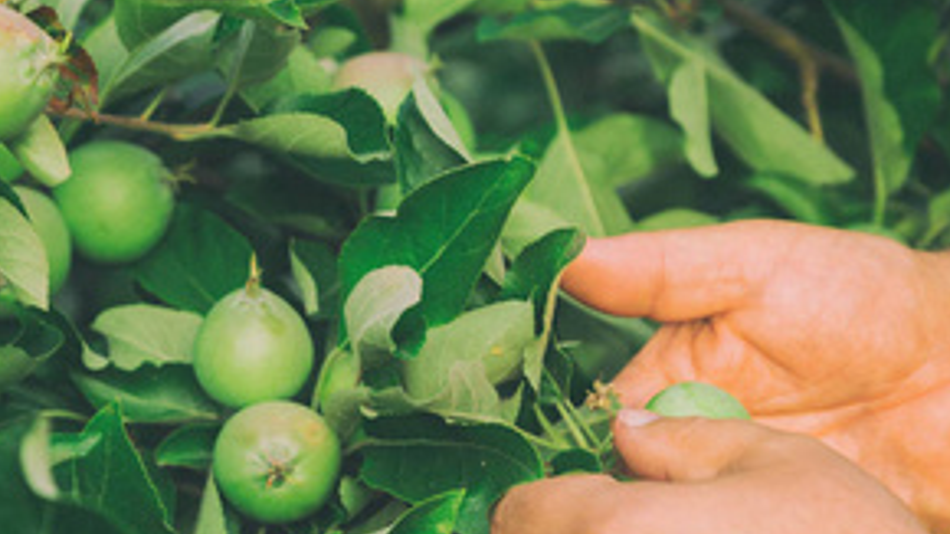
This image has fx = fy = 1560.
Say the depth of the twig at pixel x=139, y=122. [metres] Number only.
0.463
